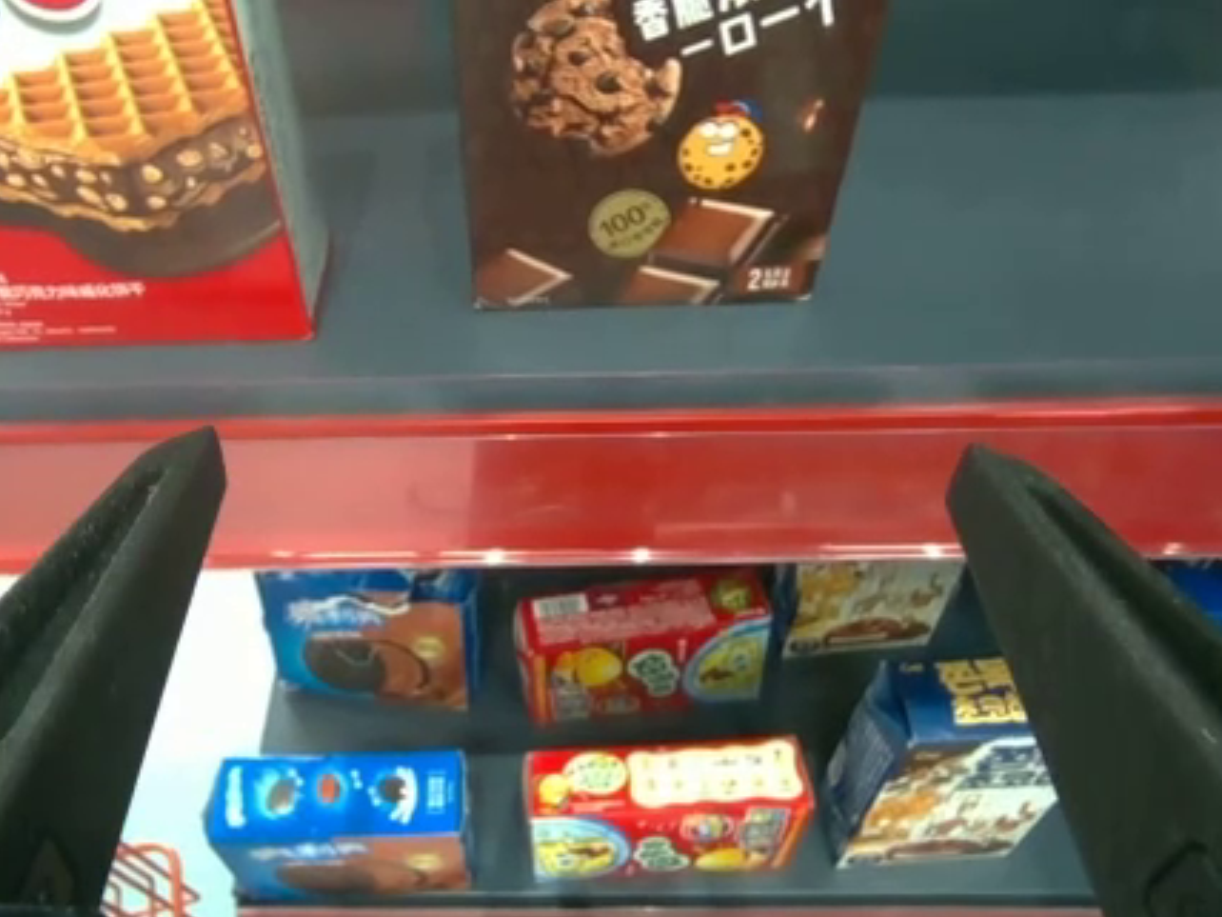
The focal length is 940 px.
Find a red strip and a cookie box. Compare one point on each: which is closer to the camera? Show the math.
Red strip: pixel (541, 527), depth ≈ 23.6 cm
Cookie box: pixel (669, 141), depth ≈ 20.9 cm
Comparison: 20.9 < 23.6
Closer: cookie box
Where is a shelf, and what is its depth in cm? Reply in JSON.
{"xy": [1083, 255], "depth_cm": 25.1}
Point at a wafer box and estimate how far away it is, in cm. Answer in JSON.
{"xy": [67, 169], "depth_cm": 20.6}
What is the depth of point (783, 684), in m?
0.62
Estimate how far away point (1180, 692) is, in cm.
8.5
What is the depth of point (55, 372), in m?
0.24
